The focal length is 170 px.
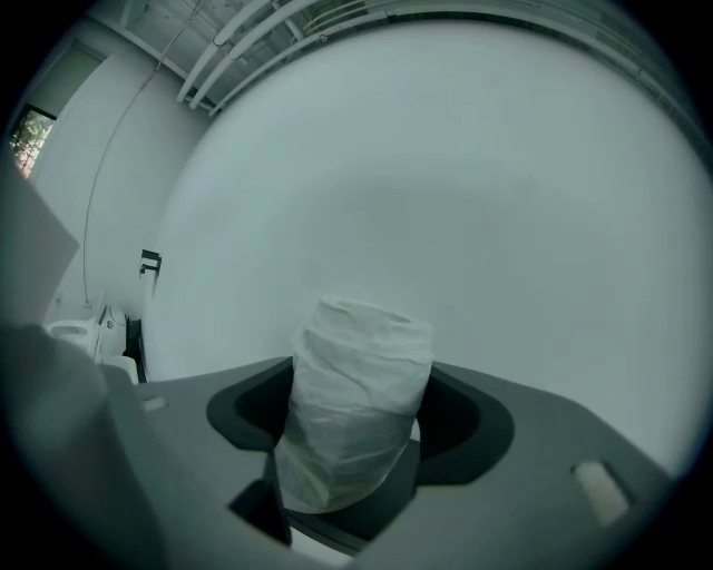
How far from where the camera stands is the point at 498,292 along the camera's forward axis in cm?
10.8

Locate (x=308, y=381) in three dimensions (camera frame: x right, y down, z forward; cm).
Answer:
(-2.1, 4.3, 6.6)

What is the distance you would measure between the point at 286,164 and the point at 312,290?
207 mm

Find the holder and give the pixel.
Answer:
(262, 510)

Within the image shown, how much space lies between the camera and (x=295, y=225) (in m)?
0.181

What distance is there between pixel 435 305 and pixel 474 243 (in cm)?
6.1

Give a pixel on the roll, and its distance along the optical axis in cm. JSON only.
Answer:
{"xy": [354, 406], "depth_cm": 5.9}

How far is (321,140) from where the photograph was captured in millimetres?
198

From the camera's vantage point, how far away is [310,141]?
20.7 centimetres

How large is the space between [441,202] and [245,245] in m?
0.250

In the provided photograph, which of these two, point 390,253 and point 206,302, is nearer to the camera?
point 390,253

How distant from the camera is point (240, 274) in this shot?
20.9cm

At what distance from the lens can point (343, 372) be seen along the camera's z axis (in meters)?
0.064

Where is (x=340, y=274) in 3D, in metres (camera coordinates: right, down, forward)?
(-0.015, -0.007, 0.151)

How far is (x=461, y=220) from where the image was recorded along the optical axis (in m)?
0.123

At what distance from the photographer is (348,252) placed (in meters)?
0.152

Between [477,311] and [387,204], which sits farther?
[387,204]

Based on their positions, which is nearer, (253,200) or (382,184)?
(382,184)

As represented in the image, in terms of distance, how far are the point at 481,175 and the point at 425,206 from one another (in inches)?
2.71
